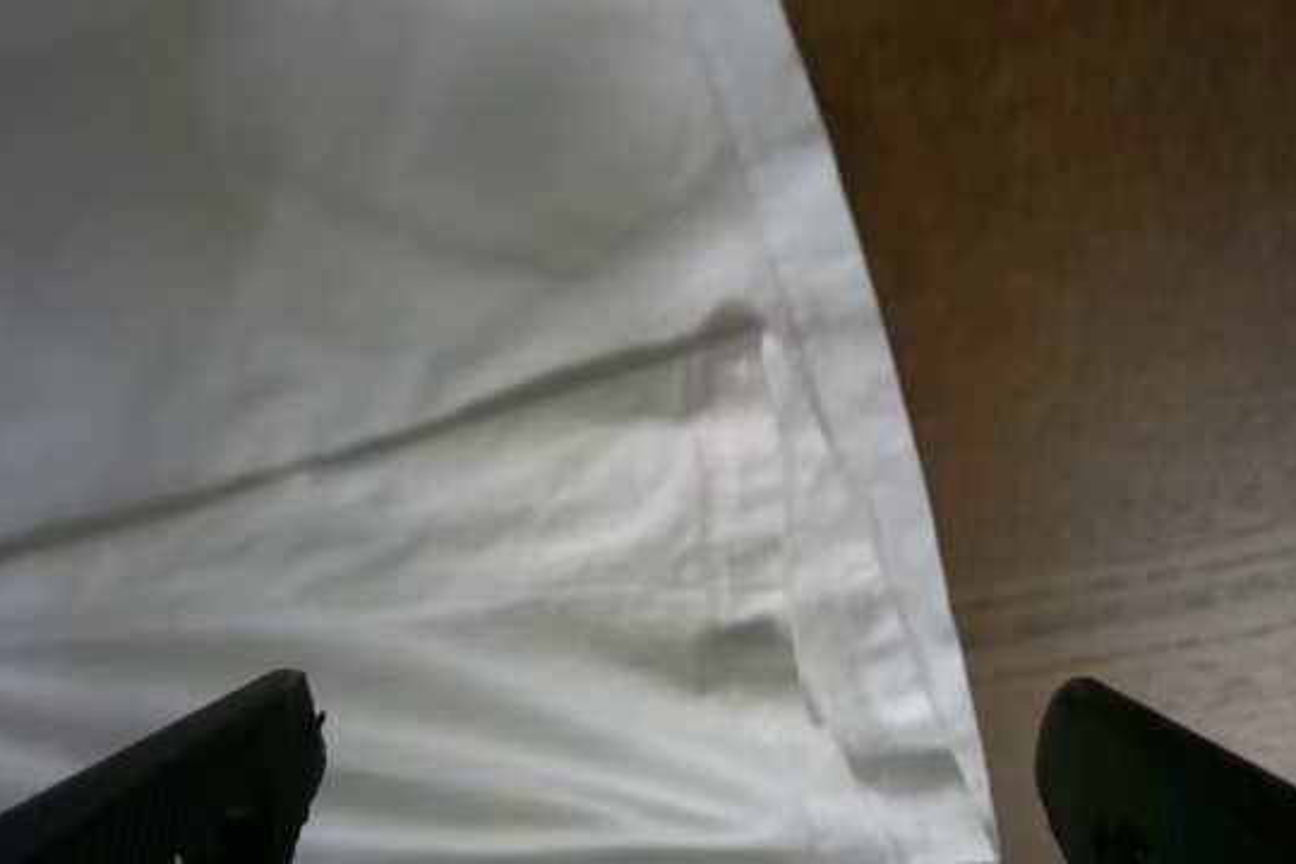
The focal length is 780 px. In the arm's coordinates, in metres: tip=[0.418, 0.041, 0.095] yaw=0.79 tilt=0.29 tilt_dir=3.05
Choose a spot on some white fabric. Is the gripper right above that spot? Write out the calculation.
White fabric: at (411, 416)
Going straight down, the gripper lands at: (758, 485)
Error right in the picture ≈ -0.093 m
Error up in the picture ≈ 0.014 m
Picture right, in the arm's axes = (cos(yaw), sin(yaw)) = (cos(0.79), sin(0.79)) = (0.704, 0.710)
Picture up, in the arm's axes = (-sin(yaw), cos(yaw)) = (-0.710, 0.704)
Move = error right × picture right + error up × picture up = -0.093 × (0.704, 0.710) + 0.014 × (-0.710, 0.704) = (-0.075, -0.056) m
New position = tip + move = (0.418, 0.041) + (-0.075, -0.056) = (0.343, -0.015) m
Distance to move = √((-0.075)² + (-0.056)²) = 0.094 m
Lined up (within 0.02 m)? 0.094 ≥ 0.02, so no
